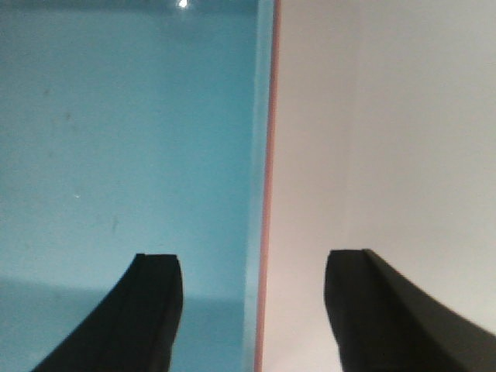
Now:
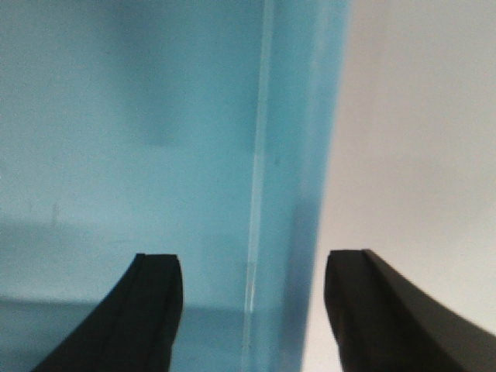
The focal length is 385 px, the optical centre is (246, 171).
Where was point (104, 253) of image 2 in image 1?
hidden
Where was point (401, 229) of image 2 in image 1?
[375, 246]
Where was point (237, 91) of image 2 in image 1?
[247, 140]
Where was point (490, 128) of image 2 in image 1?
[437, 165]
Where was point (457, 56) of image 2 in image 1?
[405, 113]
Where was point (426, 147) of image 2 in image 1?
[389, 180]
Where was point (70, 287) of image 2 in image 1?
hidden
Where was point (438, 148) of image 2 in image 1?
[398, 180]
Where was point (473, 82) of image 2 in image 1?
[419, 131]
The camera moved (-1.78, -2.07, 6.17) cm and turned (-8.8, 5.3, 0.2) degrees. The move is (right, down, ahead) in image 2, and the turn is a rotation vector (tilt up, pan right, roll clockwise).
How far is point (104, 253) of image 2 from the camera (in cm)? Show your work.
Match in image 1: hidden, so can't triangulate
Depth by eye ≈ 20.6 cm
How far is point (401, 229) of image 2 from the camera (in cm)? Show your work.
Match in image 1: (375, 246)
Lens distortion: small
With the camera's turn undone = (375, 246) rotated by (8.8, -5.3, -0.2) degrees = (335, 184)
Disparity in x = 335 − 401 = -66 px
Pixels from centre = 335 − 246 = 89 px
Depth = (focal length × move right − pixels from centre × move ahead) / disparity = (385 × (-1.78) − 89 × 6.17) / (-66) = (-685.3 − 549.13) / (-66) = -1234.43 / (-66) = 18.7 cm
